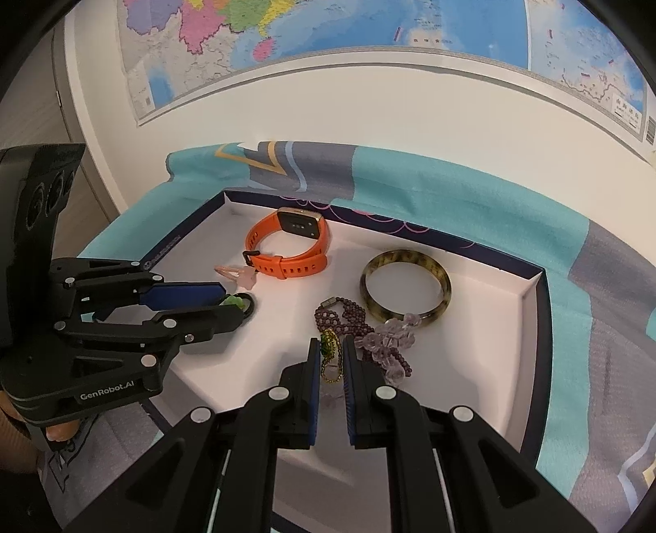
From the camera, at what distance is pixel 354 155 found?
0.776 ft

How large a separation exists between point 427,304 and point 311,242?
0.104 m

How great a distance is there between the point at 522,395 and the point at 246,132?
41.6cm

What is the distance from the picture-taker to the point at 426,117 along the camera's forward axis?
0.183 m

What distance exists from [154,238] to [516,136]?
0.406 meters

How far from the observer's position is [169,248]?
20.0cm

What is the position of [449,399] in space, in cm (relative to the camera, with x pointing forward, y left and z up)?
(11.4, -6.5, -6.2)

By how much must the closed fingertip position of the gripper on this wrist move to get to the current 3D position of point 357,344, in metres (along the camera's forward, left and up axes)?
(0.006, -0.014, 0.003)

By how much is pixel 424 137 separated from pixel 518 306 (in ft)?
0.566

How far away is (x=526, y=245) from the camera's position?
184mm

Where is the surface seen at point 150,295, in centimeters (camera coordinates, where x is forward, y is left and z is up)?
(12.8, 11.1, -0.7)

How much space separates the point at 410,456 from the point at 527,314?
0.460 ft

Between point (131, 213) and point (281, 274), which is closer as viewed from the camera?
point (281, 274)

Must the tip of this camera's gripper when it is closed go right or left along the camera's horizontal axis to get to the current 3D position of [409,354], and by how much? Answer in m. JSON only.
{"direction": "right", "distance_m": 0.045}

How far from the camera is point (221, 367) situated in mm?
141

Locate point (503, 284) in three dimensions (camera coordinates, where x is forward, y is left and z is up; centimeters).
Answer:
(14.8, -12.4, 0.0)

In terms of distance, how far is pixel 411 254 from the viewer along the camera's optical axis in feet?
0.574

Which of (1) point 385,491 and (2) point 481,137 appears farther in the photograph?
(2) point 481,137

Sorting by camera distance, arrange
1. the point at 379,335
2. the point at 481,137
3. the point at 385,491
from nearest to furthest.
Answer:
the point at 385,491
the point at 379,335
the point at 481,137

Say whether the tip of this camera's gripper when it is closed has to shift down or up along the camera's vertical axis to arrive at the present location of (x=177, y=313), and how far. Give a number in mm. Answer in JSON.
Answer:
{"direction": "up", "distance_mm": 21}

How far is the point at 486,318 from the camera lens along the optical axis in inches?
5.56

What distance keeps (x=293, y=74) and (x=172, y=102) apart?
30.4 centimetres

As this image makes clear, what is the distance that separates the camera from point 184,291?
0.143 m

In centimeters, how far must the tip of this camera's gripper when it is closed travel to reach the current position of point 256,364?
4.8

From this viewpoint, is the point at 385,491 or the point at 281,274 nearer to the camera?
the point at 385,491

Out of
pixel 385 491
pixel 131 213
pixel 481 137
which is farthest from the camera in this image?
pixel 131 213

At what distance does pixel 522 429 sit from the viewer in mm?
81
